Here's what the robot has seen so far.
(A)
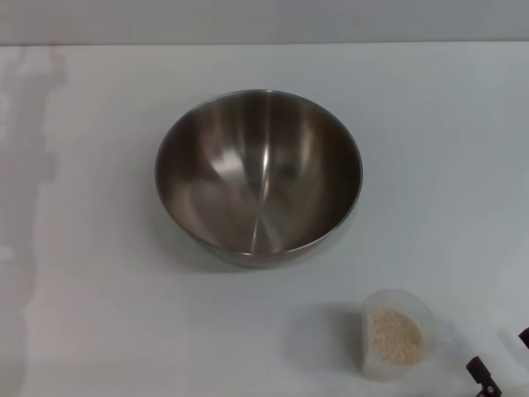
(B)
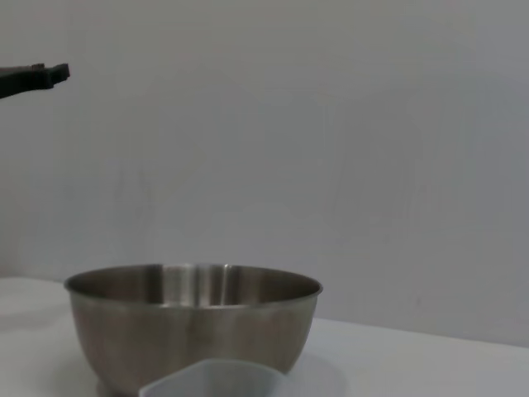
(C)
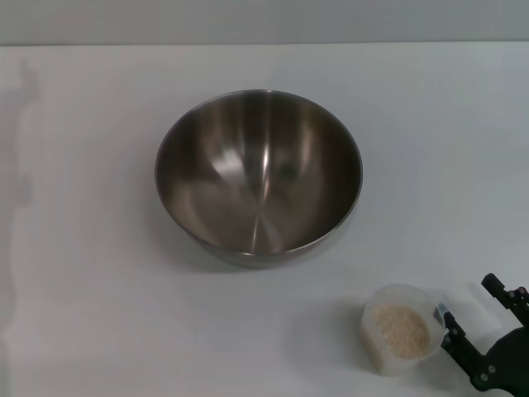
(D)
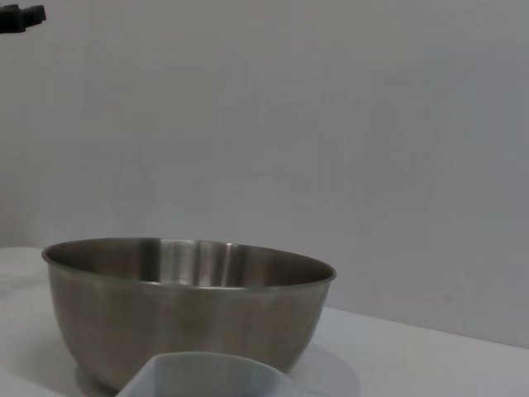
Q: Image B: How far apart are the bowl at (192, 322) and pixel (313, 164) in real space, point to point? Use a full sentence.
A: The straight-line distance between the bowl at (192, 322) and pixel (313, 164) is 37.7 centimeters.
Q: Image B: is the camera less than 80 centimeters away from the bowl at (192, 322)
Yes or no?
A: yes
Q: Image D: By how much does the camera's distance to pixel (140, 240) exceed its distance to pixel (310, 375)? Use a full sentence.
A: Behind pixel (310, 375), at a greater camera distance, sits pixel (140, 240), by 6.5 centimeters.
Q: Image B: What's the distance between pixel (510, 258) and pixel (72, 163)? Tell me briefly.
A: The 3D distance between pixel (510, 258) and pixel (72, 163) comes to 68.9 centimeters.
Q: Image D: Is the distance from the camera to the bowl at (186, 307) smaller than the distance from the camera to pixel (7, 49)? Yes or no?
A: yes
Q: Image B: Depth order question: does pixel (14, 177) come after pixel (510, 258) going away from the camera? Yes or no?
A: yes
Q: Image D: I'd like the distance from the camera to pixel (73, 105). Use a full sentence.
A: As far as I can tell, pixel (73, 105) is 83.2 centimeters from the camera.
